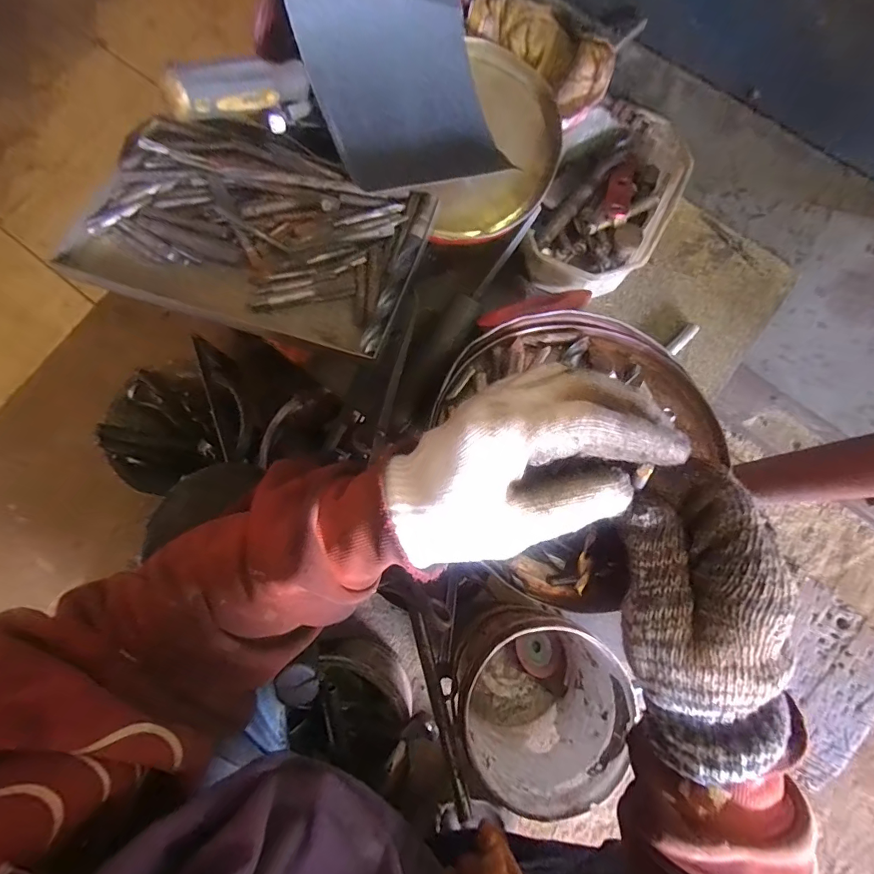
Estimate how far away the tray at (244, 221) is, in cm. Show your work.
Edges: (107, 182), (405, 292)
Physical size ≈ 24.9 cm
Size in pixels = √((405 − 107)² + (292 − 182)²) = 318 px
Focal length ≈ 440 px
Depth = focal length × physical size / size in pixels = 440 × 24.9 / 318 = 34.5 cm
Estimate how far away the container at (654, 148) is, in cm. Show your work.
Edges: (626, 101), (552, 293)
Physical size ≈ 19.8 cm
Size in pixels = √((626 − 552)² + (293 − 101)²) = 206 px
Depth = focal length × physical size / size in pixels = 440 × 19.8 / 206 = 42.3 cm
